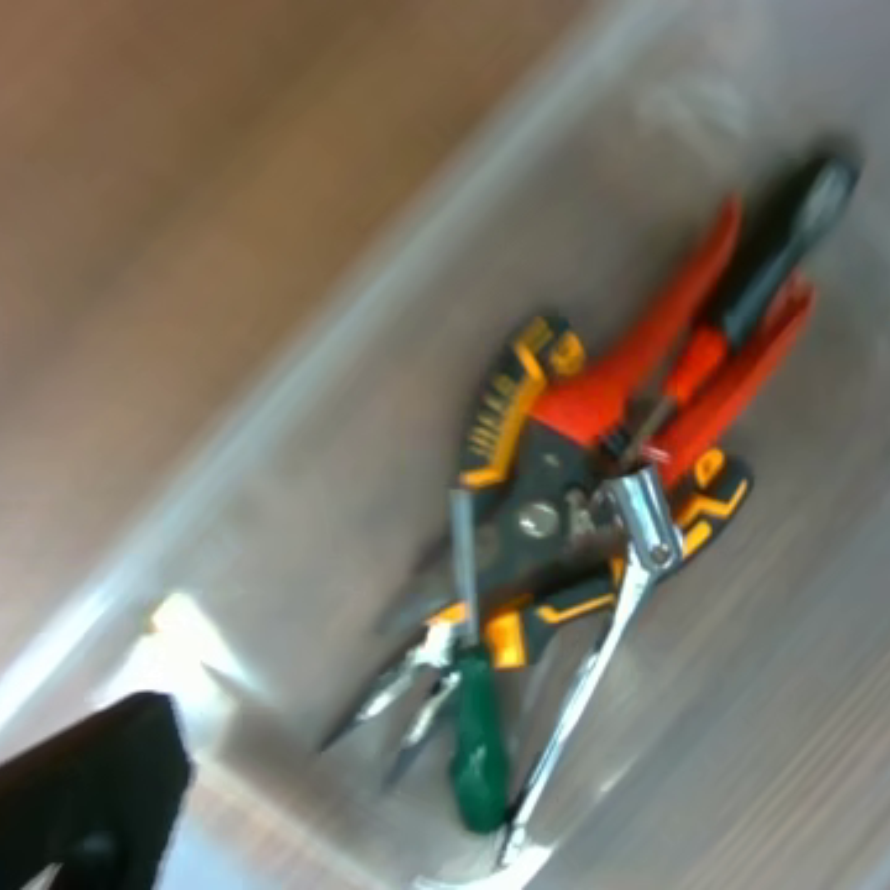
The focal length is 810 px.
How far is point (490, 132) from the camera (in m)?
0.253
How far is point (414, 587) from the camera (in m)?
0.264
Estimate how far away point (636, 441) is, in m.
0.248
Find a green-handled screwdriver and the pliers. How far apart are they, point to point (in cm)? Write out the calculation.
Green-handled screwdriver: at (478, 765), depth ≈ 25.9 cm
Pliers: at (555, 436), depth ≈ 24.3 cm
Gap in the image plane ≈ 10.9 cm
Depth gap = 25.9 − 24.3 = 1.6 cm
Total distance = √(gap in the image plane² + depth gap²) = √(10.9² + 1.6²) = 11.0 cm
